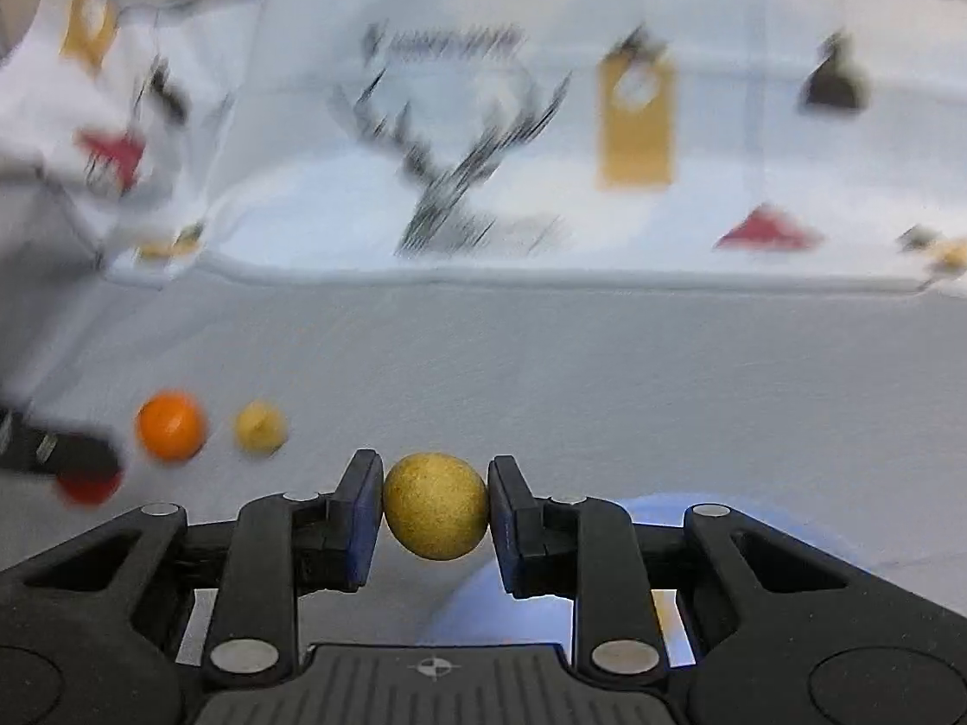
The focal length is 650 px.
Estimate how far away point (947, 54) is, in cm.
37.7
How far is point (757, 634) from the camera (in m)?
0.057
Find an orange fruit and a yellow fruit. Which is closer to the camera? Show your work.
Orange fruit: at (171, 426), depth ~ 32.0 cm
Yellow fruit: at (435, 496), depth ~ 12.7 cm
Compare the depths: 12.7 < 32.0
Closer: yellow fruit
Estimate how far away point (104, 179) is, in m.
0.455
